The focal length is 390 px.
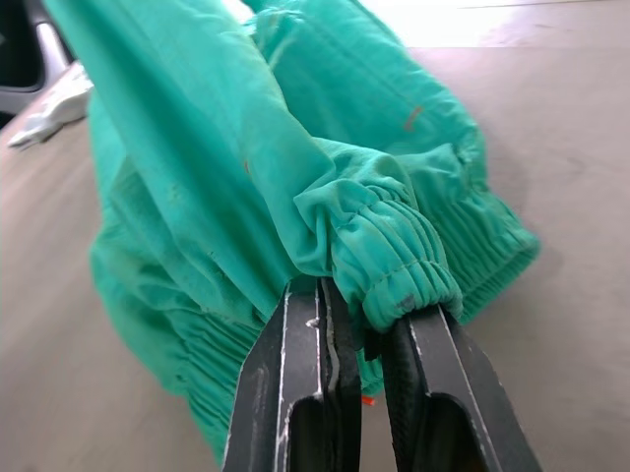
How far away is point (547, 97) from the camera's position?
153 millimetres

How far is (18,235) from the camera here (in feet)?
1.101

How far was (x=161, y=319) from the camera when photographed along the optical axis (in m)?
0.138

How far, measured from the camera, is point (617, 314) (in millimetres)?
104

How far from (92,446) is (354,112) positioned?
0.603ft

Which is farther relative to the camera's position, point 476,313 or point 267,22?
point 267,22

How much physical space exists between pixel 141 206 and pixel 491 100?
150 mm

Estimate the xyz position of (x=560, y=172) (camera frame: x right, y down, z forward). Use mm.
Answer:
(87, -22, 133)

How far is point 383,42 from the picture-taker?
161mm

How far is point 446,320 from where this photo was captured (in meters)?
0.068

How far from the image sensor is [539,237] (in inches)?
4.90

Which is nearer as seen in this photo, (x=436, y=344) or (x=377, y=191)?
(x=436, y=344)

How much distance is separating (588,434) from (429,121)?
0.105 meters

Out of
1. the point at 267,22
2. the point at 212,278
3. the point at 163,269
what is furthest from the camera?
the point at 267,22

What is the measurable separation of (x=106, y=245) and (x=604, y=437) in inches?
6.64

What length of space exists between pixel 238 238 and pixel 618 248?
4.41 inches

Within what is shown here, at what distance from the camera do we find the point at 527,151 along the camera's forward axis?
14.4 centimetres

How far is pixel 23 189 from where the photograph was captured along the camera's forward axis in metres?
0.396

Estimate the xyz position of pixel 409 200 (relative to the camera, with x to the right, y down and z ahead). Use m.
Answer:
(0.022, -0.008, 0.087)

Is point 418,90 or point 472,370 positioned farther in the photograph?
point 418,90

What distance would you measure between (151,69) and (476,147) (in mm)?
114

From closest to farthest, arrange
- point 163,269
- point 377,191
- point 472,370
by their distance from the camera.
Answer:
point 472,370, point 377,191, point 163,269

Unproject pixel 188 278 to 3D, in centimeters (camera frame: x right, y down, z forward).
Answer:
(-3.9, 1.4, 12.2)
